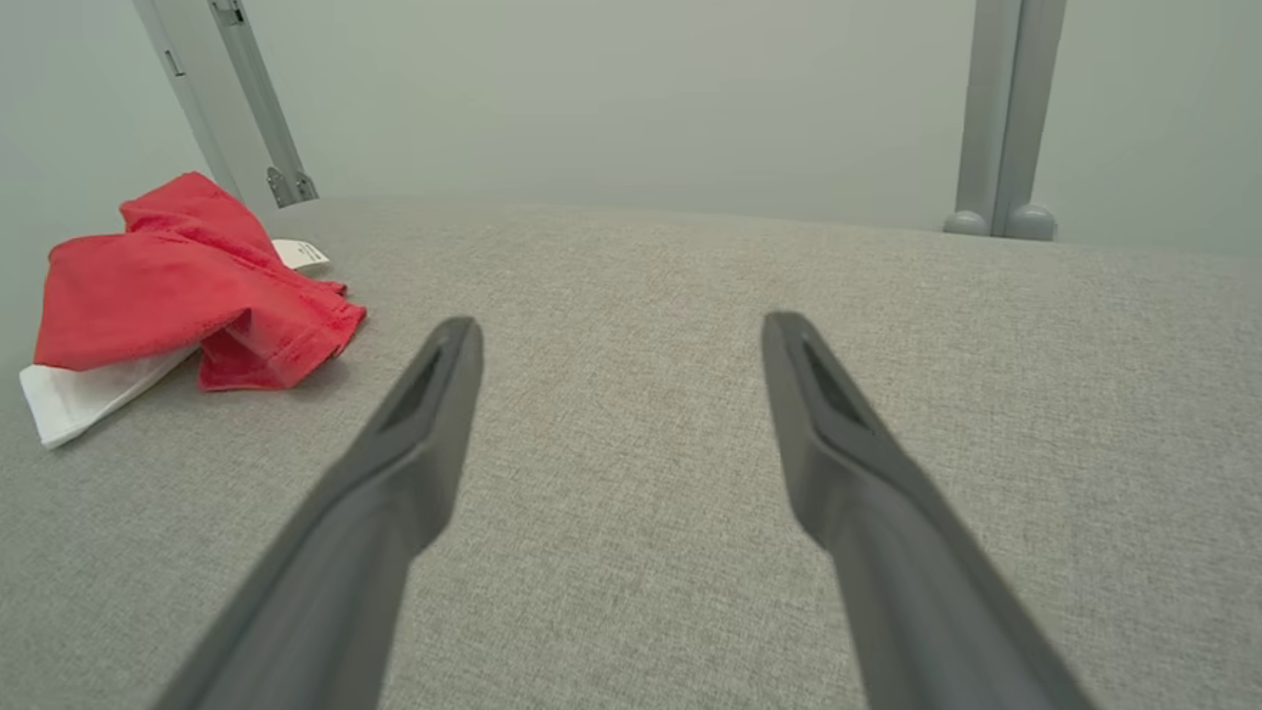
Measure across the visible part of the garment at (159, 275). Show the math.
Physical size ~ 17.2 cm
Endpoints: (50, 259), (355, 304)
Size in the image = sqrt((355 - 50)**2 + (304 - 259)**2) = 308 px
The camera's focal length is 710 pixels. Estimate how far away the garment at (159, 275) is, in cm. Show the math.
Depth = focal length * physical size / size in the image = 710 * 17.2 / 308 = 39.6 cm
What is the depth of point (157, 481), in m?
0.326
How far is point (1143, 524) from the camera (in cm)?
22.1
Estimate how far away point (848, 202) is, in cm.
73.0
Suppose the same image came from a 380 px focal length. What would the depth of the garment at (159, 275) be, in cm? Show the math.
Depth = focal length * physical size / size in the image = 380 * 17.2 / 308 = 21.2 cm
